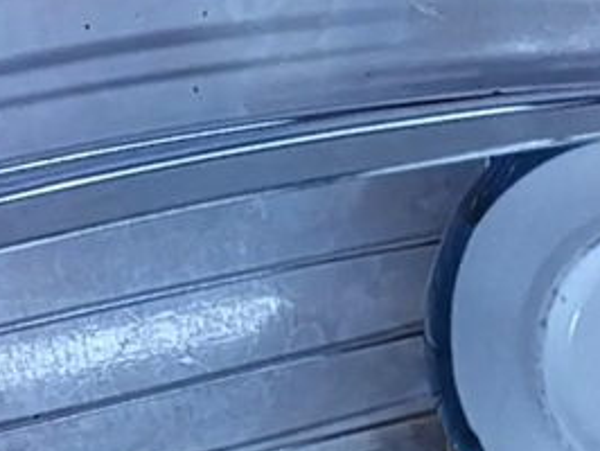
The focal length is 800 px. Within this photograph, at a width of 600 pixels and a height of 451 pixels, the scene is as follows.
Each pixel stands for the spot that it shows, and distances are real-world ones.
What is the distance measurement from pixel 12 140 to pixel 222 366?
0.312ft

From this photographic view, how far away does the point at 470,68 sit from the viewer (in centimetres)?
23.5

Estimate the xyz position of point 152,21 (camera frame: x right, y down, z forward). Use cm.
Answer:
(-3.9, -5.3, 20.1)

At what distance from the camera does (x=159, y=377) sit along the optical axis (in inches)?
9.43

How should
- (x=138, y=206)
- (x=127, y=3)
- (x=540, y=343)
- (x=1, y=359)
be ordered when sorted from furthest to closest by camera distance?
1. (x=1, y=359)
2. (x=127, y=3)
3. (x=540, y=343)
4. (x=138, y=206)

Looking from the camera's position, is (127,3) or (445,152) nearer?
(445,152)

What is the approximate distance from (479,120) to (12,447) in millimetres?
182

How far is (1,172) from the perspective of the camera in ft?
0.66

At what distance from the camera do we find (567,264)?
0.14m

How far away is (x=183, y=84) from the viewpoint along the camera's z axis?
21.0 centimetres

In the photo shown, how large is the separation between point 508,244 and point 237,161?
7.0cm

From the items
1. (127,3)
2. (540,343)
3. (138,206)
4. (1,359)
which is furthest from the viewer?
(1,359)

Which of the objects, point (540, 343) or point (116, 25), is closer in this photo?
point (540, 343)

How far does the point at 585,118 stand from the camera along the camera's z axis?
12.5 centimetres

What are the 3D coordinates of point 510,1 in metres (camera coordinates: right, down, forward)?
(0.063, -0.069, 0.231)

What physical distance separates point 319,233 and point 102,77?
0.261 feet

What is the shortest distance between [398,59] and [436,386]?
0.10m

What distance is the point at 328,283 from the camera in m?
0.25

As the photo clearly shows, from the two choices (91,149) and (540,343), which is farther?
(91,149)

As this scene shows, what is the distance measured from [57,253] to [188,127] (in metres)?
0.05

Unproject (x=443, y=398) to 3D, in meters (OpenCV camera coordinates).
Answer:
(0.031, 0.038, 0.170)

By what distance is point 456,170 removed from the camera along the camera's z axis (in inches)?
9.68

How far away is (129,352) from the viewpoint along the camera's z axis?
9.17 inches
